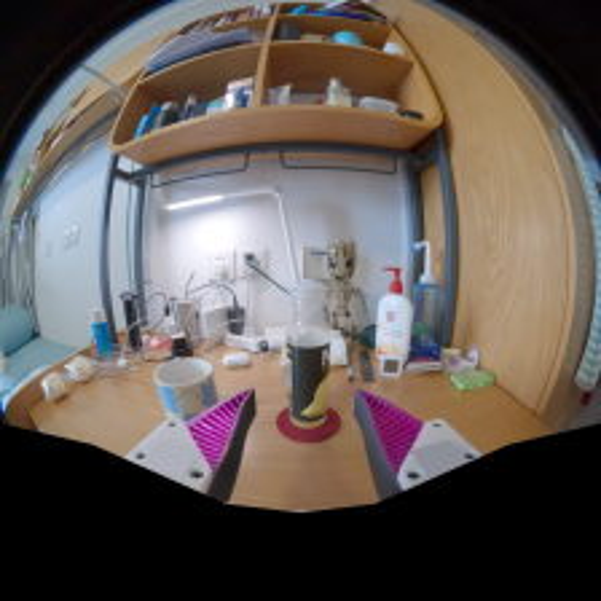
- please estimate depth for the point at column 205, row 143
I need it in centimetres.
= 44.4
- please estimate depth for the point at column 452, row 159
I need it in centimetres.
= 39.2
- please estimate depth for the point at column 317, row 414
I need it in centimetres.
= 28.0
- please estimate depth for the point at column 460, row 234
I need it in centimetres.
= 43.3
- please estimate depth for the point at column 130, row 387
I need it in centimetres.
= 32.9
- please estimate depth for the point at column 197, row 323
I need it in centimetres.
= 55.7
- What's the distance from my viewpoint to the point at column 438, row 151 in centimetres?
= 39.7
